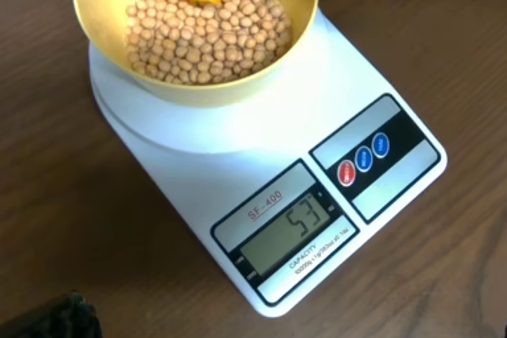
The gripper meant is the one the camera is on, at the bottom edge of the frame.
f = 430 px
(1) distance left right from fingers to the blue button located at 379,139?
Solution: Right by 4.6 cm.
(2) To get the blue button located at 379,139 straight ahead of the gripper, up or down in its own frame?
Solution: Down.
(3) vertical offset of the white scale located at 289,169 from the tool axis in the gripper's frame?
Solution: Down by 3.7 cm.
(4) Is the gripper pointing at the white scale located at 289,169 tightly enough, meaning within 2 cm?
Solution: No.
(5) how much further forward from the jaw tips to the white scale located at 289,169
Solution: Roughly 15.6 cm.
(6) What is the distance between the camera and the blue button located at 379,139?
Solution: Roughly 26.7 cm.
